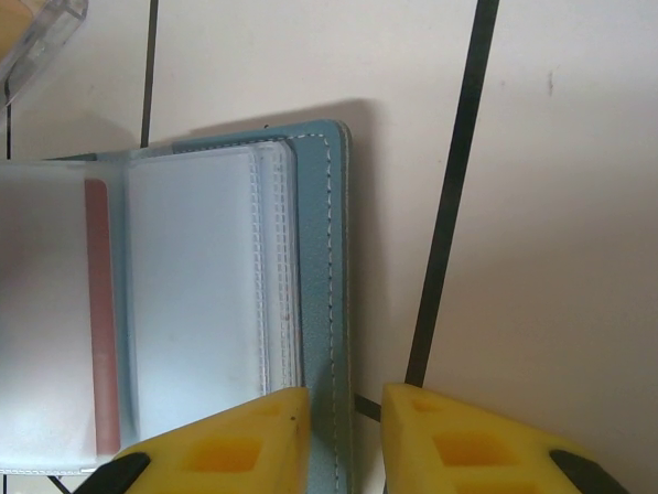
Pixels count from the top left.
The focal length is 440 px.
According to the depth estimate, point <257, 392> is 101 mm from the camera.
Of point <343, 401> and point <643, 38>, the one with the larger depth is point <343, 401>.
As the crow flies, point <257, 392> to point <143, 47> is 107 mm.
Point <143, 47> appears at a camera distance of 132 mm.
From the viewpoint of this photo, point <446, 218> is 83 mm away.
